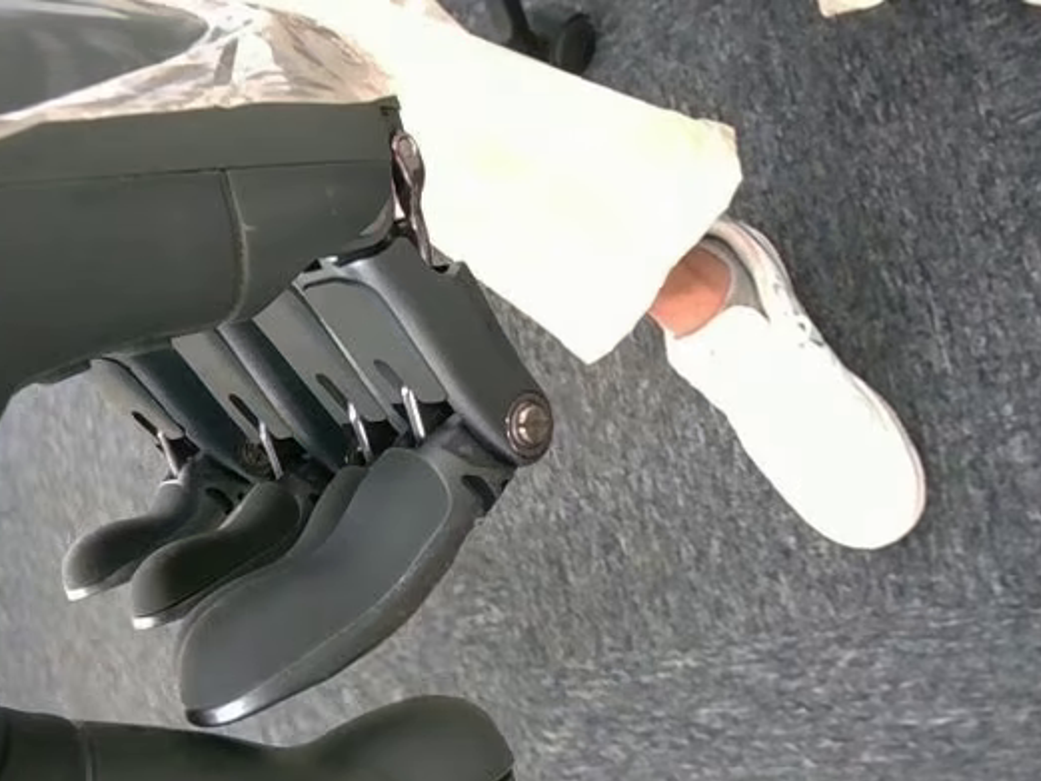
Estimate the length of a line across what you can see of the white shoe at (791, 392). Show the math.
Real size ≈ 8.2 cm
Edge pixels: (738, 432), (836, 360)
Apparent size = √((836 − 738)² + (432 − 360)²) = 122 px
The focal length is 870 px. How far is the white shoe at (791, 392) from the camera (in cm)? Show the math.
Distance = focal length × real size / apparent size = 870 × 8.2 / 122 = 58.5 cm
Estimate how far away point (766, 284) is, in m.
0.588
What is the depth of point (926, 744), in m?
0.605
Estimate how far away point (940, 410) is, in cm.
60.1
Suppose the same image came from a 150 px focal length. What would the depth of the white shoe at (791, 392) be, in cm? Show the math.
Distance = focal length × real size / apparent size = 150 × 8.2 / 122 = 10.1 cm
